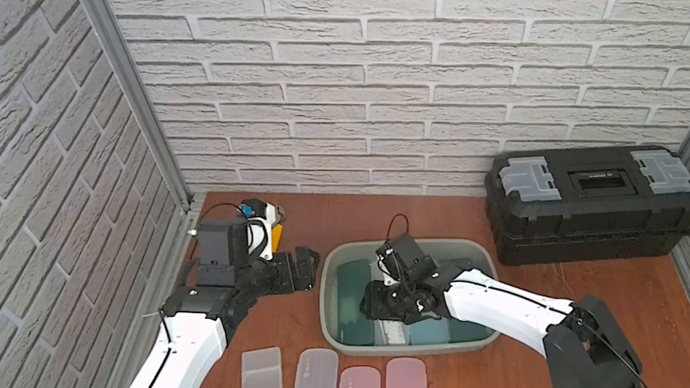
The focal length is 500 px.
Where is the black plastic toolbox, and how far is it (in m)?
(553, 207), 0.986 m
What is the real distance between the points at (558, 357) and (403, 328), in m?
0.471
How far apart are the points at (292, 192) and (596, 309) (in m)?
0.856
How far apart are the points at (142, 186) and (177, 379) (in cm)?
73.8
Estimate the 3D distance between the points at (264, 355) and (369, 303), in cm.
24.5
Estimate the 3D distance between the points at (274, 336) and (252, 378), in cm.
10.1
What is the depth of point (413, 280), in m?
0.768
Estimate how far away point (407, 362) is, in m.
0.944
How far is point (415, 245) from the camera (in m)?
0.785
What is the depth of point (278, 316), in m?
1.025
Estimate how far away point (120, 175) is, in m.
0.997
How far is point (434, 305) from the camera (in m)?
0.725
